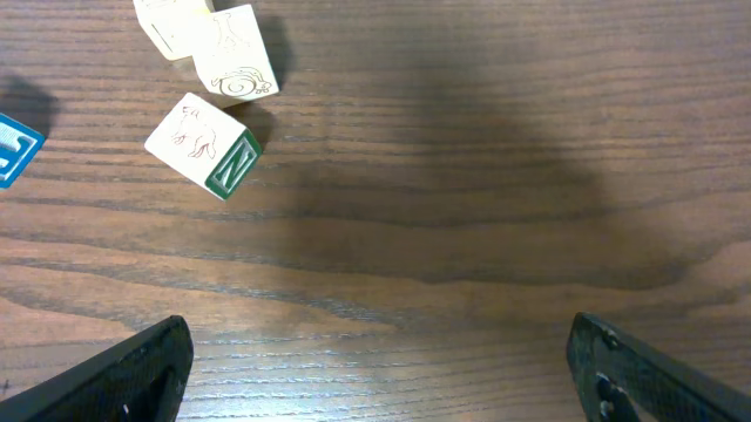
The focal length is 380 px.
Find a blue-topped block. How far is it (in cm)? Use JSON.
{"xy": [21, 141], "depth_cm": 16.9}
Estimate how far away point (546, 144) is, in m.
0.196
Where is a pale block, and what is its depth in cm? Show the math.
Location: (204, 144)
Endpoints: (185, 175), (225, 114)
Size in pixels = √((225 - 185)² + (175 - 114)²) = 73 px
Real size ≈ 3.0 cm
Depth = focal length · real size / size in pixels = 380 · 3.0 / 73 = 15.6 cm
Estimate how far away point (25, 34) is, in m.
0.192
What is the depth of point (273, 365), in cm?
16.4
